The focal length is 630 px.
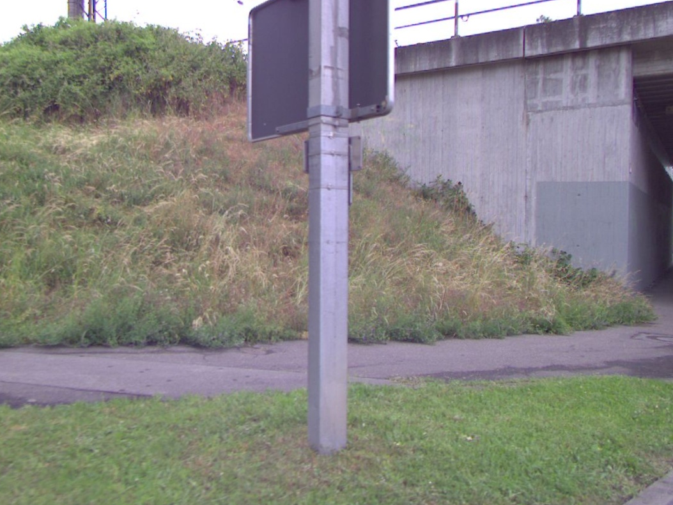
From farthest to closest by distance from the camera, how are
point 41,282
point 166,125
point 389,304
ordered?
point 166,125 → point 389,304 → point 41,282

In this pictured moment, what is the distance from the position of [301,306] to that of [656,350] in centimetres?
445

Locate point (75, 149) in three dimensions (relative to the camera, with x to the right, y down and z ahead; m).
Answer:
(-5.10, -1.95, 11.75)

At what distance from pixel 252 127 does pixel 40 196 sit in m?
6.34

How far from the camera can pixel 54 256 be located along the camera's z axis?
27.9ft

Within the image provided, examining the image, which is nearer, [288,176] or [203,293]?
[203,293]

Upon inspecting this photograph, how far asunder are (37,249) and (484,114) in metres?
11.4

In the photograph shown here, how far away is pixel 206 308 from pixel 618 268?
10611 mm

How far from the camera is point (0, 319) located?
20.5 feet

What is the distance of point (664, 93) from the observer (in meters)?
17.8

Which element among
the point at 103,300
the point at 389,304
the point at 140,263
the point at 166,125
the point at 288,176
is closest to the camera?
the point at 103,300

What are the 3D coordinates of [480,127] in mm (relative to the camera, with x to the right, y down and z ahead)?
(3421, -2952, 16290)

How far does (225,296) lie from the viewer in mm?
8291

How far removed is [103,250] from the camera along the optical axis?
28.2 ft

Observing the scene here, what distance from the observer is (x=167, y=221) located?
943 centimetres

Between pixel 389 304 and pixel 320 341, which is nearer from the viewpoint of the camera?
pixel 320 341

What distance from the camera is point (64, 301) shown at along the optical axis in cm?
721

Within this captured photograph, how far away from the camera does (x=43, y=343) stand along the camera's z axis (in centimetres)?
642

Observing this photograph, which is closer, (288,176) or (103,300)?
(103,300)

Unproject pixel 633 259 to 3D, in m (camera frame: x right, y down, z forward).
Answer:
(6.29, 0.14, 15.06)

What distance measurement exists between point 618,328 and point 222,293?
20.7ft

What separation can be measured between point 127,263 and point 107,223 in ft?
3.65

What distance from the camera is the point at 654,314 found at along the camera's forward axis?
12.2m
